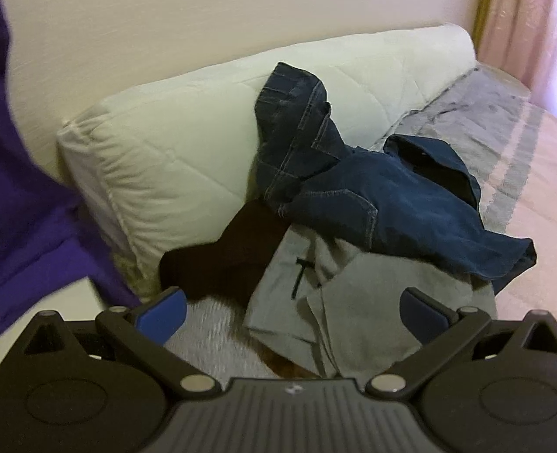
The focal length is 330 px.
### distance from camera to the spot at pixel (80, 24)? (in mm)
359 millimeters

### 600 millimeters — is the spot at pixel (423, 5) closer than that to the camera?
no

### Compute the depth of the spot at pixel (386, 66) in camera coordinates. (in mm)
694 millimeters

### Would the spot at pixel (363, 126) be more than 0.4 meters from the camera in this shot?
yes

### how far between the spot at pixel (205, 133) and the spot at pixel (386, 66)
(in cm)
50.6 centimeters

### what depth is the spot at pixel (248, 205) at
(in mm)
533 millimeters

